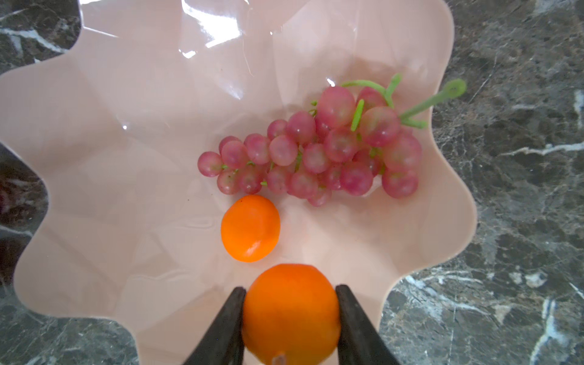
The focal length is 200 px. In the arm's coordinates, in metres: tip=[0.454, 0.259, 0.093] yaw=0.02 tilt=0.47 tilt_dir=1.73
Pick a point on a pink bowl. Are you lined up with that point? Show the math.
Pink bowl: pixel (126, 158)
Where the gripper would land: (289, 296)
Gap right in the picture ~ -0.120 m
Gap up in the picture ~ 0.064 m
Picture right, in the arm's axes = (cos(yaw), sin(yaw)) = (cos(0.02), sin(0.02)) = (1.000, 0.020)
Picture up, in the arm's axes = (-sin(yaw), cos(yaw)) = (-0.020, 1.000)
Move = gap right * picture right + gap up * picture up = -0.120 * (1.000, 0.020) + 0.064 * (-0.020, 1.000) = (-0.121, 0.062) m
New position = tip + move = (0.454, 0.259) + (-0.121, 0.062) = (0.333, 0.321) m
Distance to move = sqrt((-0.121)**2 + 0.062**2) = 0.136 m
Lined up (within 0.02 m)? 0.136 >= 0.02, so no
